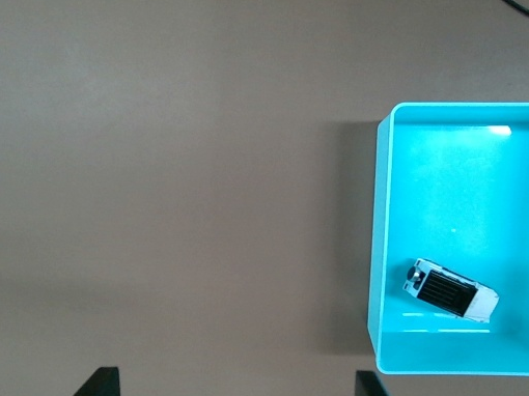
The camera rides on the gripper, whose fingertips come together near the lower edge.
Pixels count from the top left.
1. pointing at the bin at <381, 241>: required horizontal and vertical move
right by 14.4cm / up by 1.6cm
2. Is the toy at <449, 290> to the gripper's left or to its right?
right
